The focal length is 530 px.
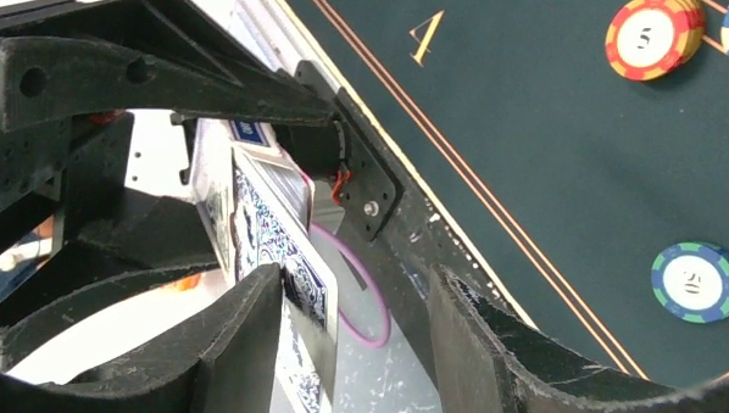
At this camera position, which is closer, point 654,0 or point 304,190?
point 304,190

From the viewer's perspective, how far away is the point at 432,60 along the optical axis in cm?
40.1

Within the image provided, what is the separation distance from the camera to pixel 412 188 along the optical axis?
0.436 meters

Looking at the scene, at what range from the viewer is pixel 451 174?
0.398 metres

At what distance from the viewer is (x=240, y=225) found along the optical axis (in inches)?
6.93

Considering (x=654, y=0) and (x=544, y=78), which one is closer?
(x=654, y=0)

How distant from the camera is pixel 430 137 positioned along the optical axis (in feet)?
1.352

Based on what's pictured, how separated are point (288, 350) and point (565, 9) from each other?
26.0 cm

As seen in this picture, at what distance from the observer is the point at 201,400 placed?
71 mm

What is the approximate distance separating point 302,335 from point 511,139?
0.249 m

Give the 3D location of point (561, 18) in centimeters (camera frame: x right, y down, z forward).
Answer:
(11.5, -11.0, 31.0)

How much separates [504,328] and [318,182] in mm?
446

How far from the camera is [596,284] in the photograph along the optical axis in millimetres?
310

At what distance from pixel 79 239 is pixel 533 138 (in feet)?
0.854

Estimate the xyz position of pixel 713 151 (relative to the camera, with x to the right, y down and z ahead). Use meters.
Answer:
(0.166, -0.026, 0.252)

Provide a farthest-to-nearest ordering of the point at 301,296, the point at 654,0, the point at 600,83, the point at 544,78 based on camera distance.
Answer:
the point at 544,78 > the point at 600,83 > the point at 654,0 > the point at 301,296

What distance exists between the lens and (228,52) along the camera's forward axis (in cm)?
19.9

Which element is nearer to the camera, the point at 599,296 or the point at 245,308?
the point at 245,308

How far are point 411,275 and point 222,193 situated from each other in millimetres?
276

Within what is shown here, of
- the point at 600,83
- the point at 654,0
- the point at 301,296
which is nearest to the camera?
the point at 301,296

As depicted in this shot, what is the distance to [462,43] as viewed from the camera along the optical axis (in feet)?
1.228

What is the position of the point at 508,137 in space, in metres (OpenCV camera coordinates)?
(0.095, -0.046, 0.351)
